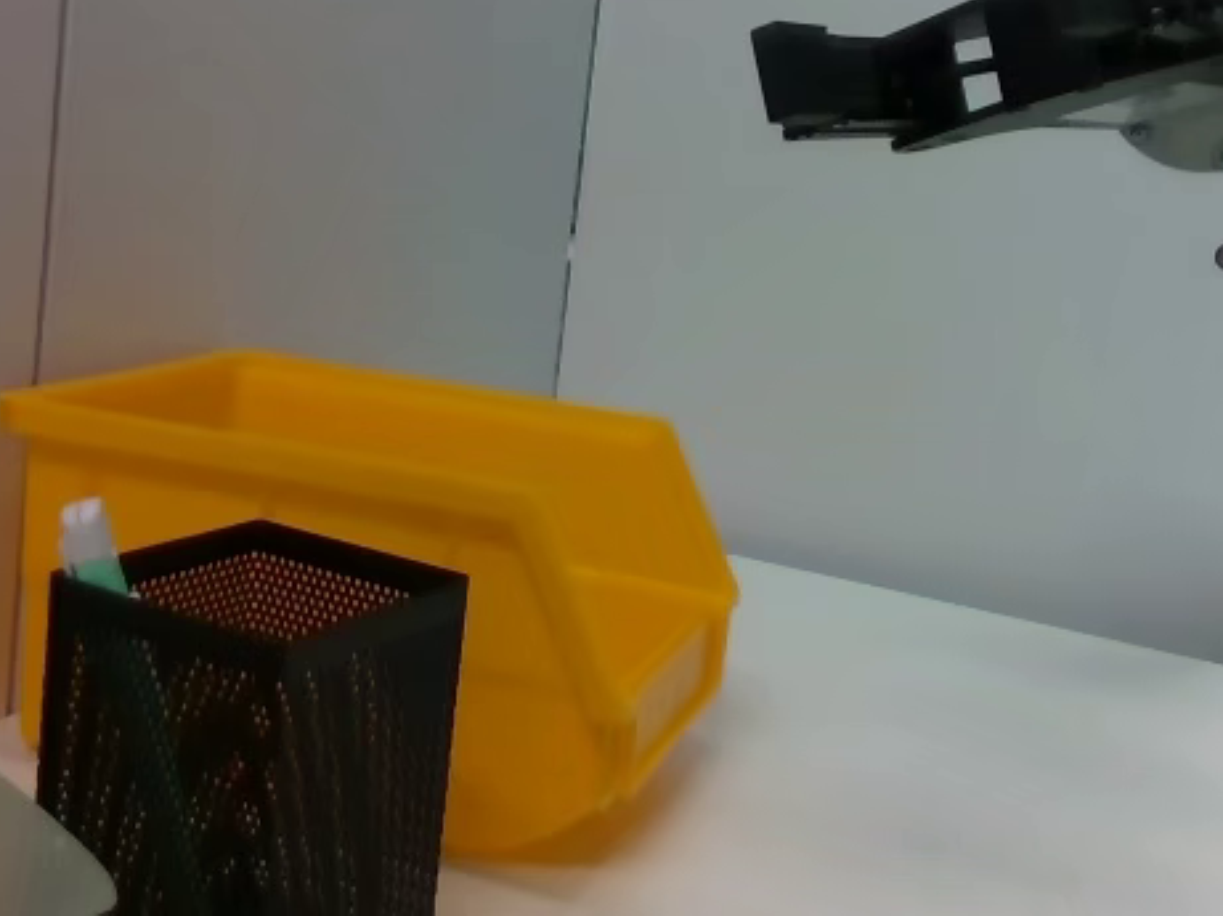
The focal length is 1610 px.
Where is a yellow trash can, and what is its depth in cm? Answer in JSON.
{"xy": [582, 649], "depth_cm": 47.4}
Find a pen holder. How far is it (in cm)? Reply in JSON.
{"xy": [248, 715], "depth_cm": 35.9}
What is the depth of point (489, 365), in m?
0.858
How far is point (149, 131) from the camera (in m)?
0.590
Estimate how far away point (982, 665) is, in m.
0.744
